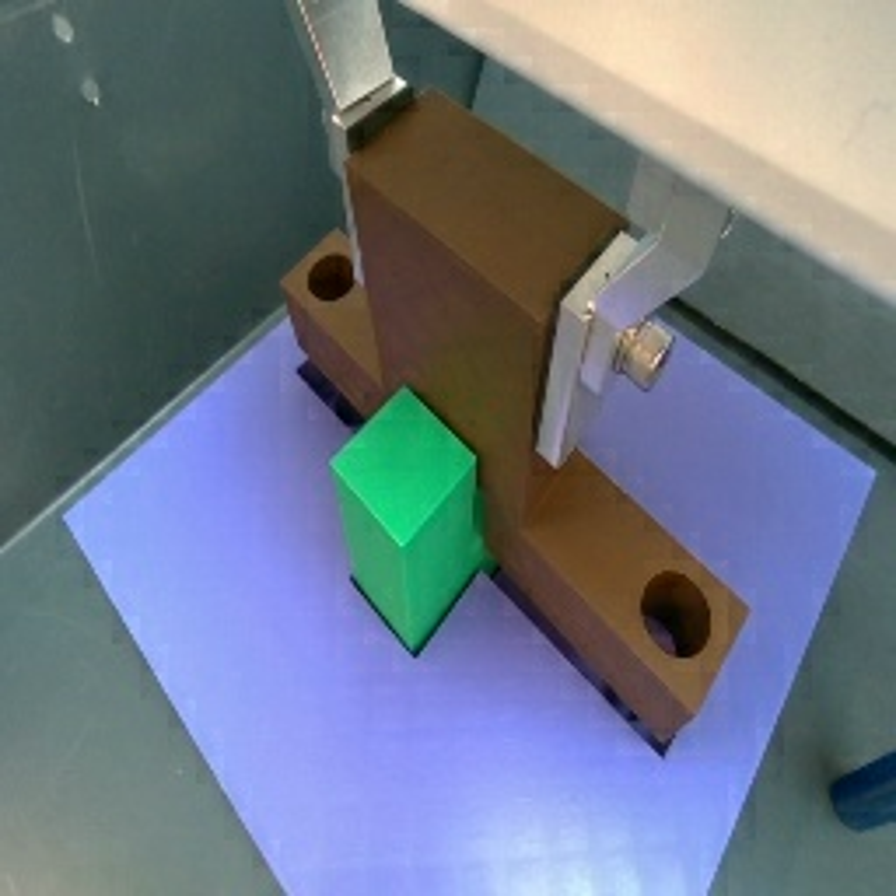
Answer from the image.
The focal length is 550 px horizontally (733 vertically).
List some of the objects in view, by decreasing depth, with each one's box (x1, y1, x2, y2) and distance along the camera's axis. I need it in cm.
1. purple sheet: [66, 322, 872, 896], 17.0 cm
2. green rectangular block: [332, 388, 490, 654], 15.3 cm

